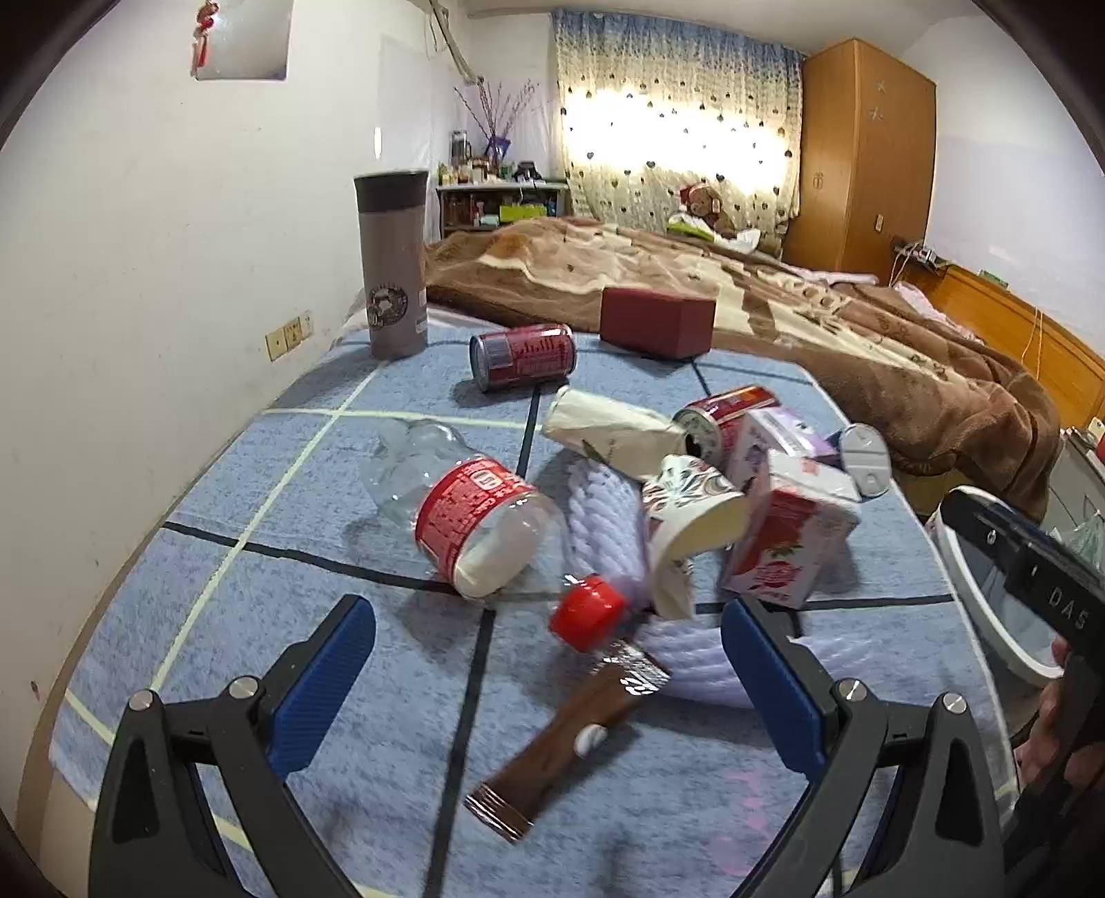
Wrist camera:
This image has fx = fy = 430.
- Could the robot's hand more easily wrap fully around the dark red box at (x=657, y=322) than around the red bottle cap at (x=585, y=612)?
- No.
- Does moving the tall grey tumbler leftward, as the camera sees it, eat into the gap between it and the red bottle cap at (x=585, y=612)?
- No.
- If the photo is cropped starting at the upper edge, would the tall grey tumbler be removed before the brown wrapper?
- Yes.
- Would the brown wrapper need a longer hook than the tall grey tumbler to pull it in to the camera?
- No.
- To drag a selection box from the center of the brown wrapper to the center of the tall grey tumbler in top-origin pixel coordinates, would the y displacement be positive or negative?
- Negative.
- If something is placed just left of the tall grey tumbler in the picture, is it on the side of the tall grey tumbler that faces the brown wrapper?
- No.
